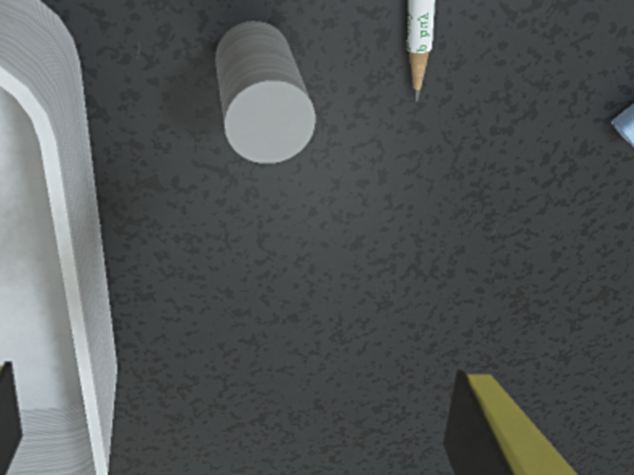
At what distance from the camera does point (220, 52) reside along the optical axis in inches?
9.46

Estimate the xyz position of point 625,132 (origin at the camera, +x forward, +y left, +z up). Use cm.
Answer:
(29.3, -12.8, 4.4)

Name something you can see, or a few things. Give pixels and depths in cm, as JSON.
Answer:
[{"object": "cylinder", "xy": [262, 93], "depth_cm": 20.4}]

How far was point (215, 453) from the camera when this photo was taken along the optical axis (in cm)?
39.5

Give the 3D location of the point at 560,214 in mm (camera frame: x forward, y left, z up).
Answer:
(330, -115, 11)

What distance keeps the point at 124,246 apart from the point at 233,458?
0.171m

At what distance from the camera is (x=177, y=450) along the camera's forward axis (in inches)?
15.25

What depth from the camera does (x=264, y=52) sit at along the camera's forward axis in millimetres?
221

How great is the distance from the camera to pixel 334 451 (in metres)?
0.412

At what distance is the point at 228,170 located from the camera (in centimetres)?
28.2

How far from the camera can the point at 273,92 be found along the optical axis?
204 millimetres

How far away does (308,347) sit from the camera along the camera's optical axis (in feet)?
1.163
